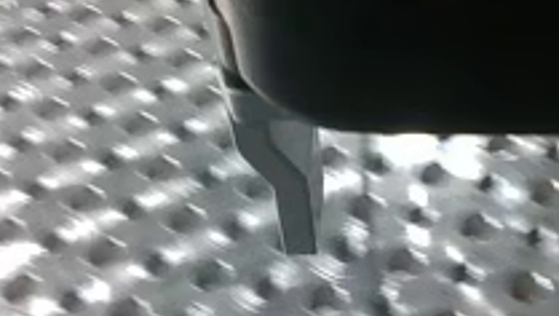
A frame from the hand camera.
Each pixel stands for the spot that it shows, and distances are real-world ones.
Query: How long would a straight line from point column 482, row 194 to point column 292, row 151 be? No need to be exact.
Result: Straight line: 7 cm.
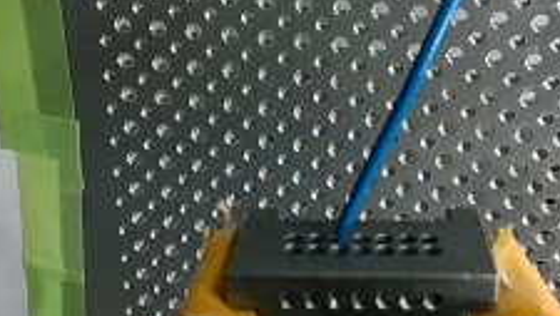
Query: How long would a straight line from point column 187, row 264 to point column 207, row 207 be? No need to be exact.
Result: Straight line: 5 cm.
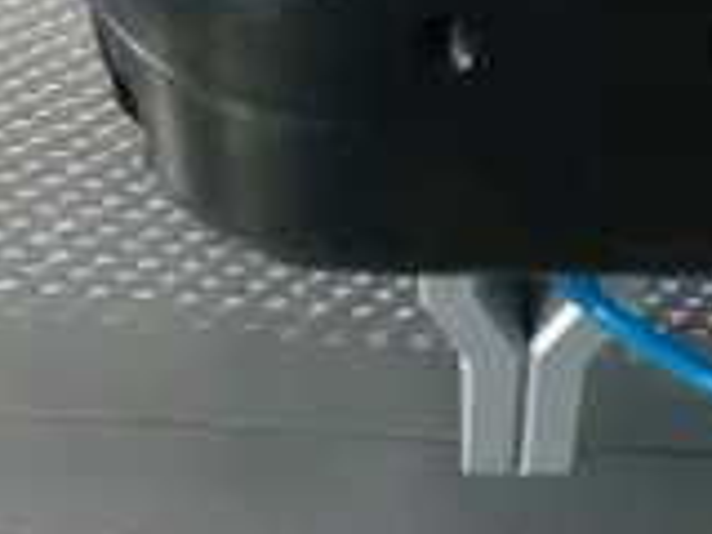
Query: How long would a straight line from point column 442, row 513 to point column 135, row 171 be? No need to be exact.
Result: Straight line: 24 cm.
